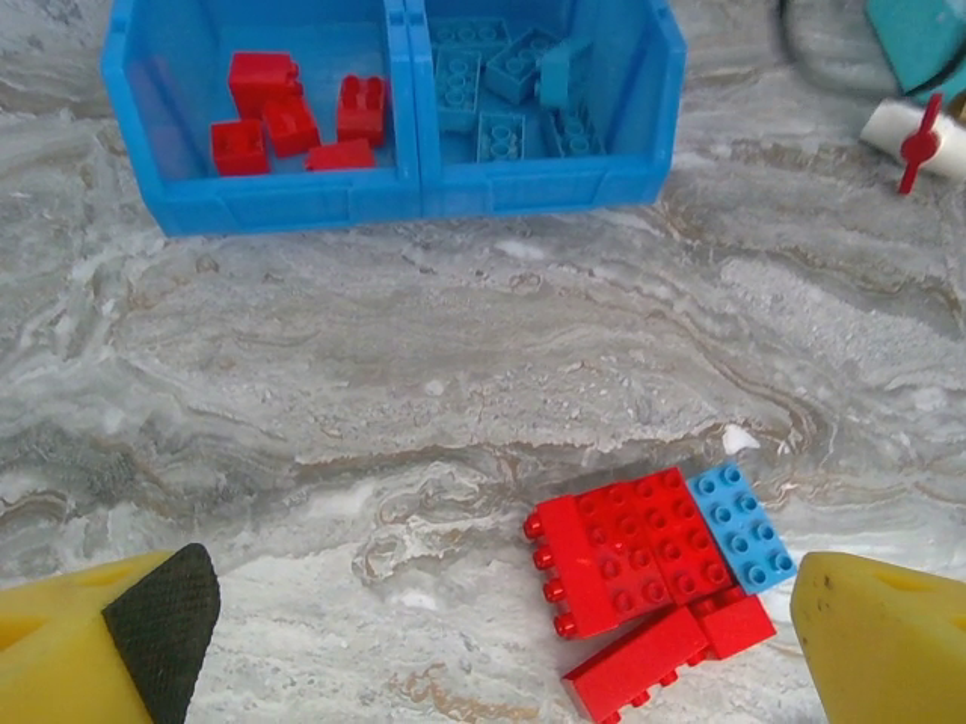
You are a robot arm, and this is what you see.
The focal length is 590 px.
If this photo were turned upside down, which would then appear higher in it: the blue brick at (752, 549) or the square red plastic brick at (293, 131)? the blue brick
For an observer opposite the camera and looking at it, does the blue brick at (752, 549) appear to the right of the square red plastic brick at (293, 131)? no
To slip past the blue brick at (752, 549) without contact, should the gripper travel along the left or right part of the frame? left
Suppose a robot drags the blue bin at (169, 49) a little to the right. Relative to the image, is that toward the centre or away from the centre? toward the centre
